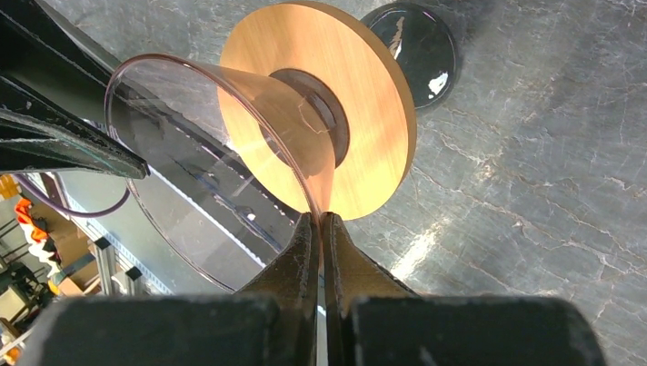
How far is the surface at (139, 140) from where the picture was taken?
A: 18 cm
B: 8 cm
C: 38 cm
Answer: A: 18 cm
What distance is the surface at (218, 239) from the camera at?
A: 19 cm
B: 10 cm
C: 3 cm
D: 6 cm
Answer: A: 19 cm
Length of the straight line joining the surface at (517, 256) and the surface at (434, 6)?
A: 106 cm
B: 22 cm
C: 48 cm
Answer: B: 22 cm
